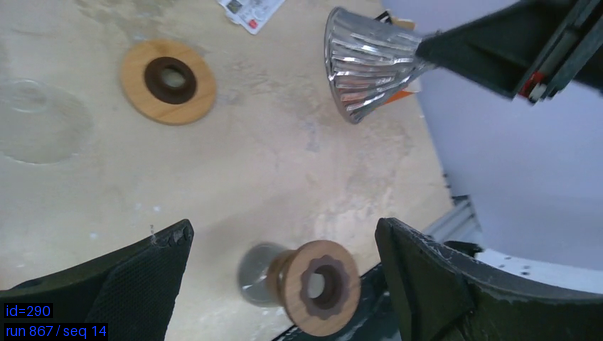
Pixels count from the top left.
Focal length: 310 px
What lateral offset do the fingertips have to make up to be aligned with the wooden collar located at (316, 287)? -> 20 millimetres to the right
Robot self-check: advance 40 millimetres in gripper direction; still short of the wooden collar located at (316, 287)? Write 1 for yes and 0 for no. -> 1
